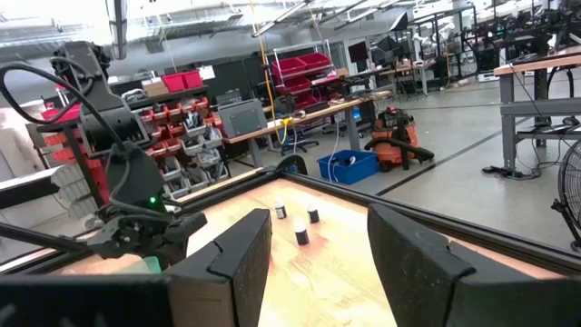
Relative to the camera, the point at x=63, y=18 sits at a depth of 4.12 m.
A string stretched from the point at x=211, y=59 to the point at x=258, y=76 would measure 0.99 m.
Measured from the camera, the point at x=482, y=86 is 5.60 m away.
